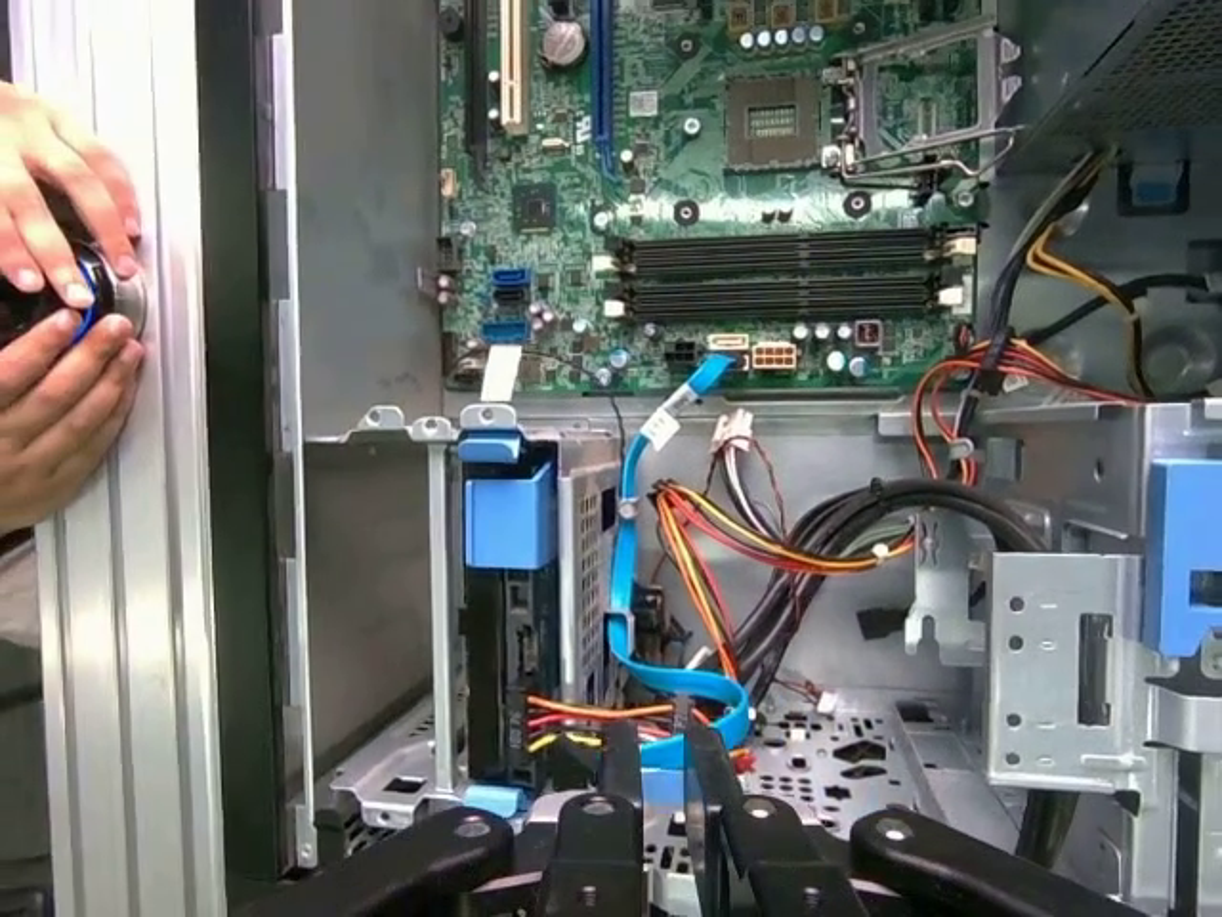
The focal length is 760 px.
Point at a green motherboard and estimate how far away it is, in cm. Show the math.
Position in the image: (655, 209)
Edge pixels: (442, 197), (984, 197)
Size in the image = 984 - 442 = 542 px
True size: about 24.9 cm
Depth = focal length * true size / size in the image = 760 * 24.9 / 542 = 34.9 cm
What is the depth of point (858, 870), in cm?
10.6
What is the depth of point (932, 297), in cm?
32.6
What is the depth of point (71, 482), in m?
0.430
